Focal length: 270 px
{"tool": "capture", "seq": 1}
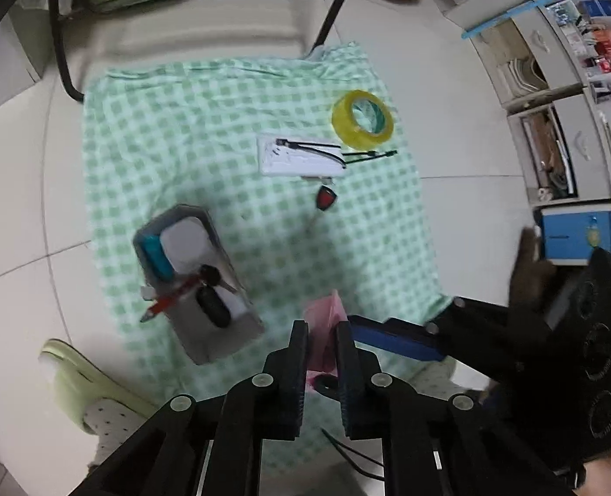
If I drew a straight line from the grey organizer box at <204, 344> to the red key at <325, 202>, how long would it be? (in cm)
29.7
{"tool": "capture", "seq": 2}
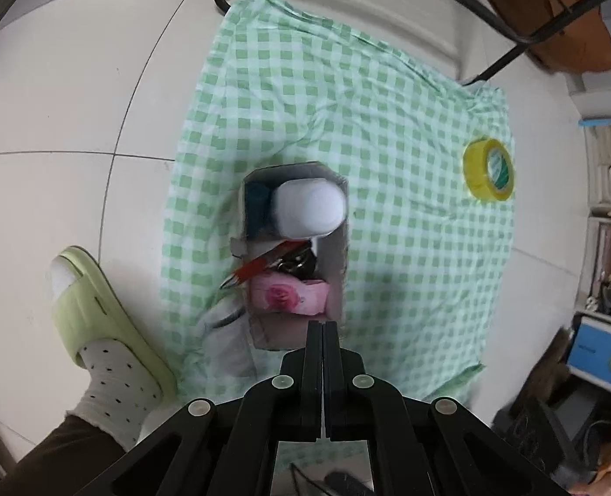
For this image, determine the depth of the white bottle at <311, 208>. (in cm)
20.0
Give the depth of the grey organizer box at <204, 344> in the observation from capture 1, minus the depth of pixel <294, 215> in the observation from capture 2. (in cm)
13.3
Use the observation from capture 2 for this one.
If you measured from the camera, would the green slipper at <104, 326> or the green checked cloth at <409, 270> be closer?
green slipper
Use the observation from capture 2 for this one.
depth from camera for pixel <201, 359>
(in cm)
32.5
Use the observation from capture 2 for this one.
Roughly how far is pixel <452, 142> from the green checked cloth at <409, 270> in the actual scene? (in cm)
23.9
